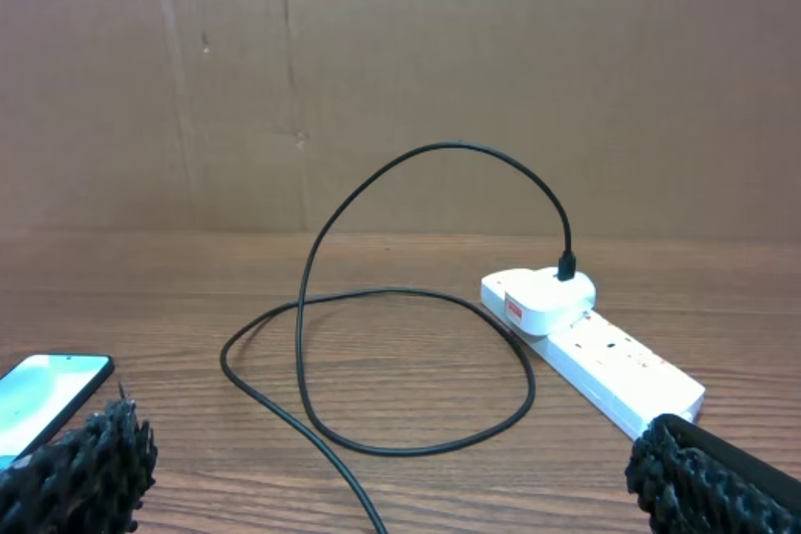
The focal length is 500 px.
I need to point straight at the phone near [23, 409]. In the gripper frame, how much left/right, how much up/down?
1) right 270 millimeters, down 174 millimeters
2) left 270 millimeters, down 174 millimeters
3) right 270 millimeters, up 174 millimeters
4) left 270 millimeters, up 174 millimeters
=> 2)
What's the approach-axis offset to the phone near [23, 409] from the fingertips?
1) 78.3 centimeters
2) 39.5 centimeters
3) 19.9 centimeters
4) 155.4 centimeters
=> 3)
